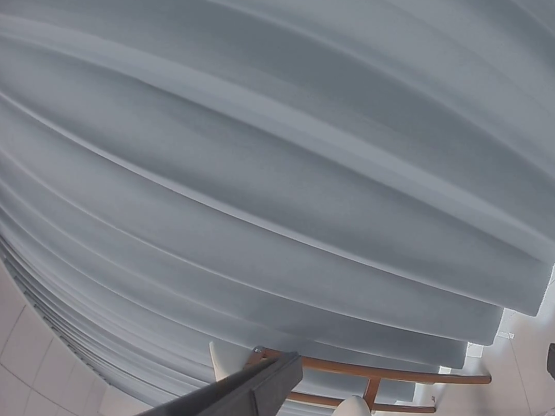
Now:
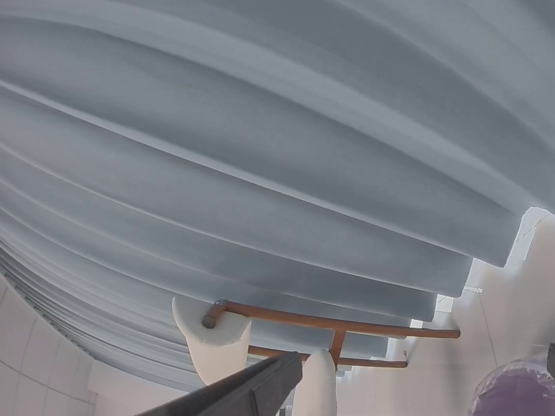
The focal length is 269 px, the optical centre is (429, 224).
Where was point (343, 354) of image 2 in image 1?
[377, 400]
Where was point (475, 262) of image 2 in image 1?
[507, 311]
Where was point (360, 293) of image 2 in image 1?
[393, 341]
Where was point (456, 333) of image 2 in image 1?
[488, 379]
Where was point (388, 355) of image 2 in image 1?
[415, 400]
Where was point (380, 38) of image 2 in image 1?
[425, 106]
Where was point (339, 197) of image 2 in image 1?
[382, 254]
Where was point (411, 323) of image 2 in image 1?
[440, 369]
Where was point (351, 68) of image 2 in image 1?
[399, 138]
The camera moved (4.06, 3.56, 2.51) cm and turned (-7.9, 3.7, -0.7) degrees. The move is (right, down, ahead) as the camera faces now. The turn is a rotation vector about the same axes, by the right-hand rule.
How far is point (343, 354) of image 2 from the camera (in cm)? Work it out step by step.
Match in image 1: (377, 400)
Lens distortion: too large to triangulate
Depth by eye ≈ 102.3 cm
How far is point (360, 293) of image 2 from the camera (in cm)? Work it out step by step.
Match in image 1: (393, 341)
Lens distortion: too large to triangulate
Depth by eye ≈ 78.3 cm
